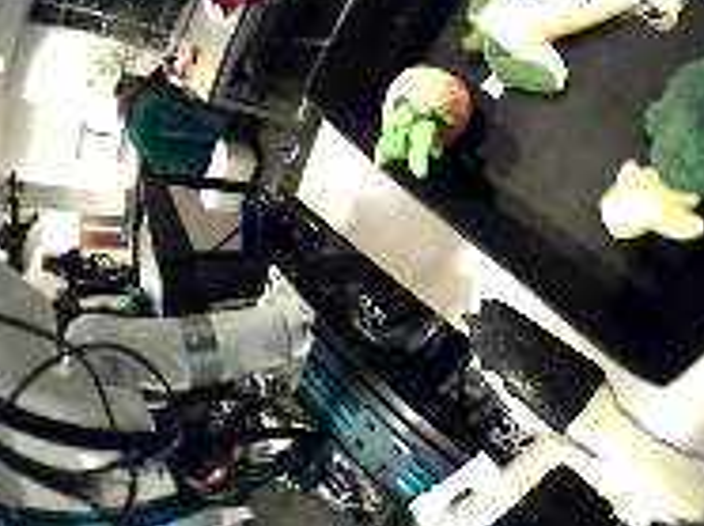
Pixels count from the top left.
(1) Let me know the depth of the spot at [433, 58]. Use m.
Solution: 0.302 meters
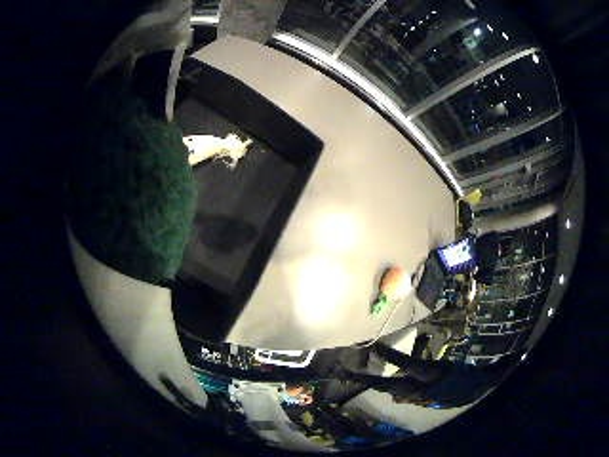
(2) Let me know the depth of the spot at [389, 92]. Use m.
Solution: 1.708 meters
